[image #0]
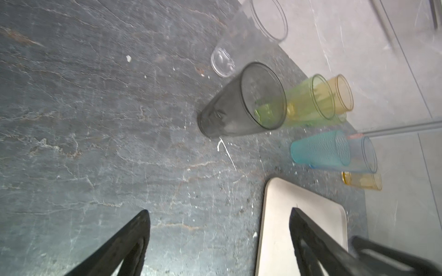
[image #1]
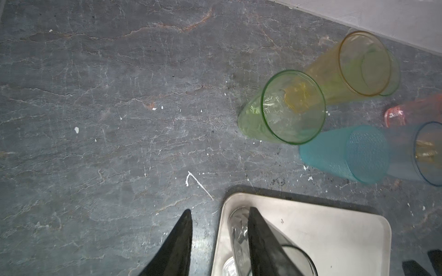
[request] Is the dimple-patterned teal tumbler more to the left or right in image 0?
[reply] right
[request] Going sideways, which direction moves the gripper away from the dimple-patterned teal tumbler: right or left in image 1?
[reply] left
